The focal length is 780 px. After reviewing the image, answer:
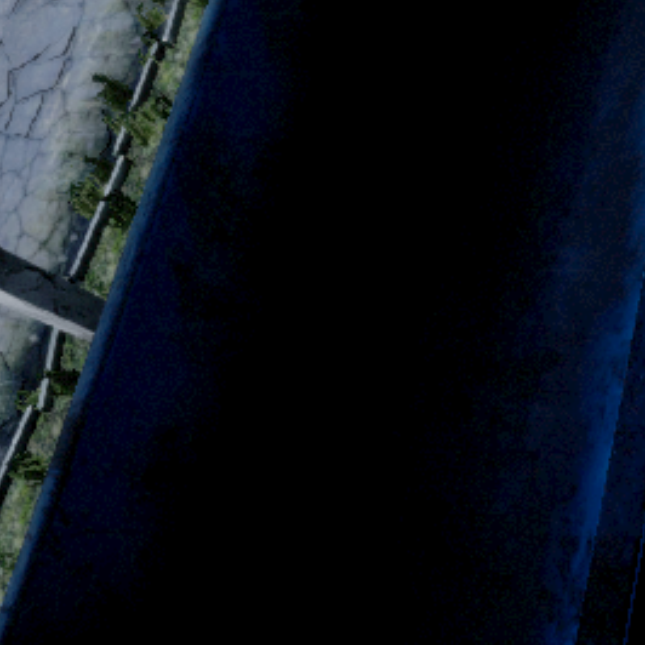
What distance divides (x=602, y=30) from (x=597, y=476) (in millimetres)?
2785

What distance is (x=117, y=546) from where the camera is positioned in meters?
4.24

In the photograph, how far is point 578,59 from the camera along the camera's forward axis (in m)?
4.73

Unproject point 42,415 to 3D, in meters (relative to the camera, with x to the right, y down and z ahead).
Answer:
(-2.99, 0.99, 8.21)

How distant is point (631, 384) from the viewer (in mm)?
2883

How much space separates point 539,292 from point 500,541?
4.51 feet

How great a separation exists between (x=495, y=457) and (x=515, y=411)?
0.27m

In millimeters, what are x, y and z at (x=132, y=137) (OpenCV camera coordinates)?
(-2218, -2162, 8949)

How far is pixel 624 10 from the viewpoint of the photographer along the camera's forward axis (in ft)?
15.2

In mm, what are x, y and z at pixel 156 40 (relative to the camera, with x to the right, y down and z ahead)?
(-1998, -3396, 9236)

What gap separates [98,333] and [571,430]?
8.17 ft

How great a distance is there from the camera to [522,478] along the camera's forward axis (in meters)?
4.05

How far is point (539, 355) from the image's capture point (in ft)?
13.9

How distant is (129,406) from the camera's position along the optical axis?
423cm

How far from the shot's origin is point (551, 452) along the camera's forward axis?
3.94 m

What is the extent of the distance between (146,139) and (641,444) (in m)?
7.21

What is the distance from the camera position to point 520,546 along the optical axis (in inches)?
154
